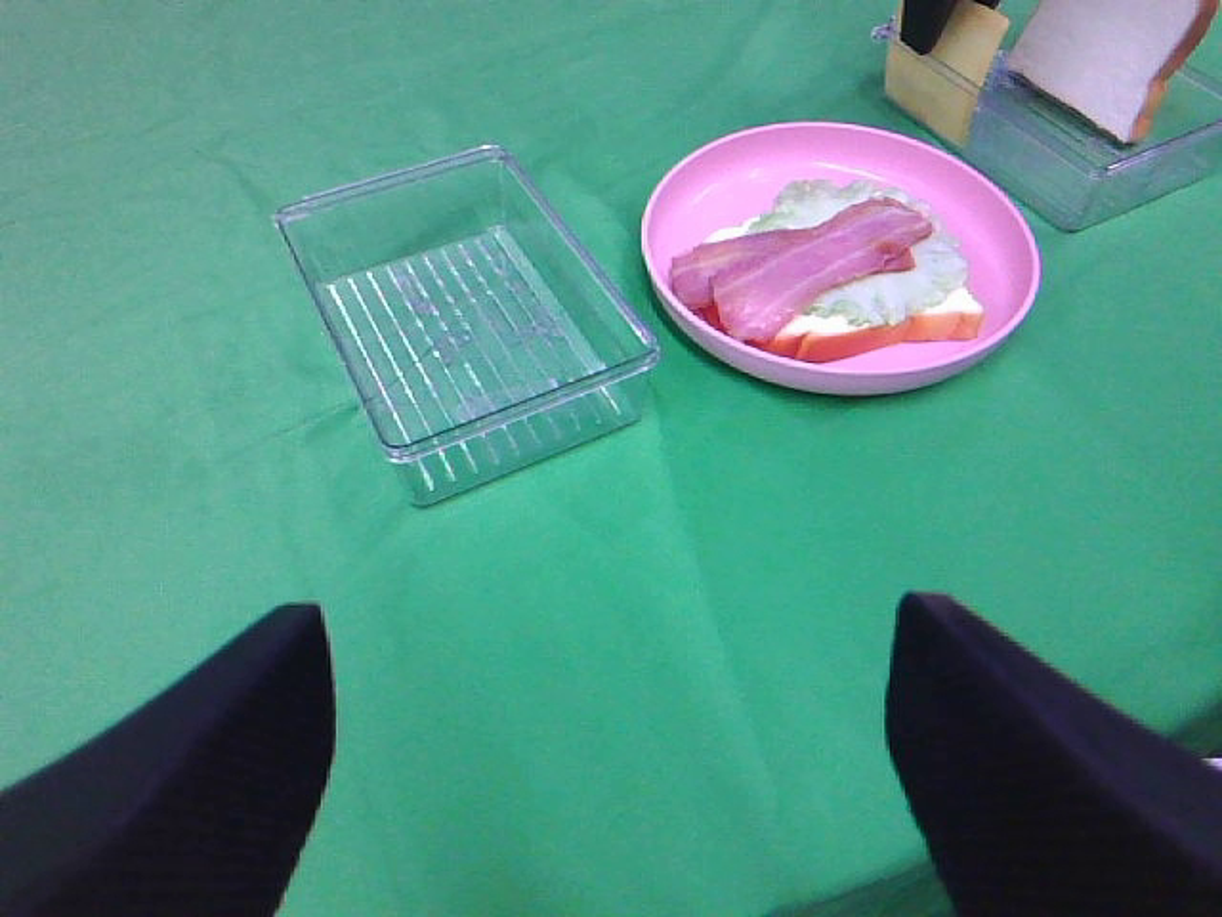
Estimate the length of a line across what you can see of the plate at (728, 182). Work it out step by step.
Real size: about 20.9 cm
Edge pixels: (644, 258), (1039, 258)
Apparent size = 1039 - 644 = 395 px
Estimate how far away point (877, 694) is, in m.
0.37
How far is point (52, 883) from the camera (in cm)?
6.3
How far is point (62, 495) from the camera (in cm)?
44.1
